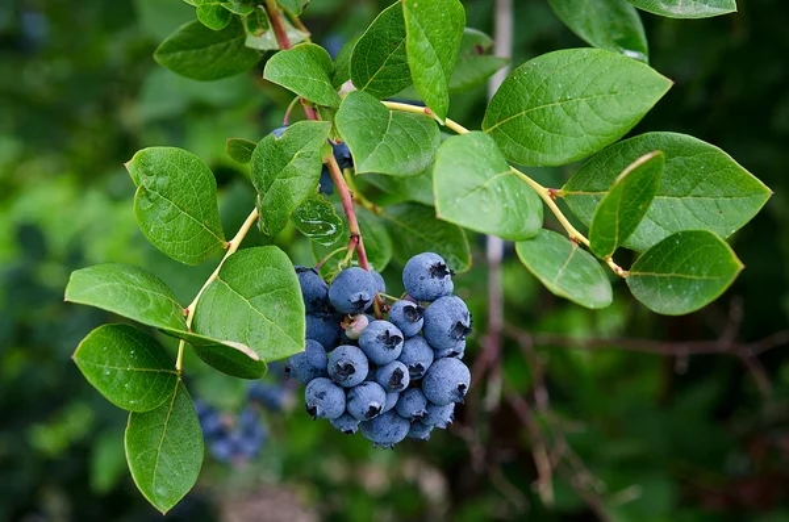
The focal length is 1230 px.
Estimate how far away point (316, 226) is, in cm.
34.2
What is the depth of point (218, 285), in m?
0.325
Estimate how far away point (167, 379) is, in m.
0.336
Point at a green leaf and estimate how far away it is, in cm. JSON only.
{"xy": [679, 191], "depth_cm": 33.5}
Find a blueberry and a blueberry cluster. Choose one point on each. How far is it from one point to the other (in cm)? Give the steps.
Blueberry: pixel (446, 324), depth: about 32.6 cm
Blueberry cluster: pixel (384, 351), depth: about 31.8 cm
Gap in the image plane: about 1.8 cm
Depth gap = 32.6 - 31.8 = 0.8 cm
Distance = sqrt(gap in the image plane^2 + depth gap^2) = sqrt(1.8^2 + 0.8^2) = 2.0 cm
